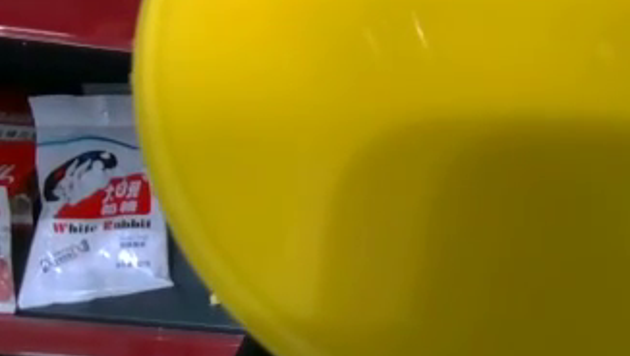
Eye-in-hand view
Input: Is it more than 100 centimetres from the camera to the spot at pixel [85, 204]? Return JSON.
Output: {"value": false}
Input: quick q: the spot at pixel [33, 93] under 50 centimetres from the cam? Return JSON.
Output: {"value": false}
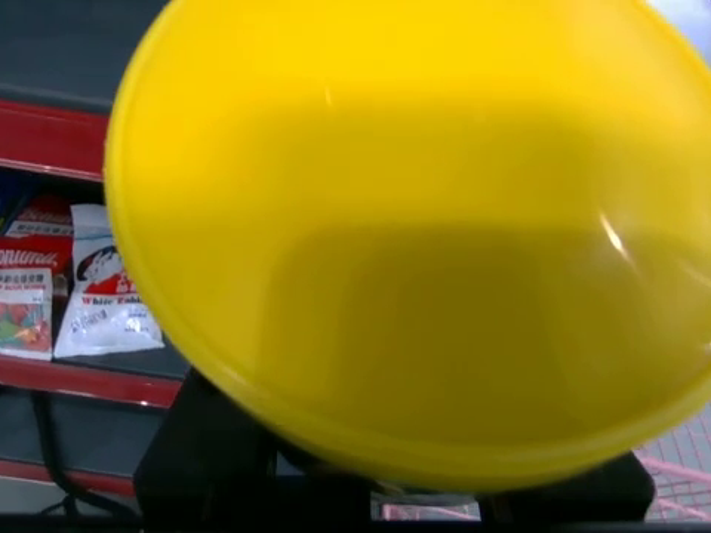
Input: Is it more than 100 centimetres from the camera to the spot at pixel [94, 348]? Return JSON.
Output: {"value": false}
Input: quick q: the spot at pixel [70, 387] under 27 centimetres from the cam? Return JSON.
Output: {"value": false}
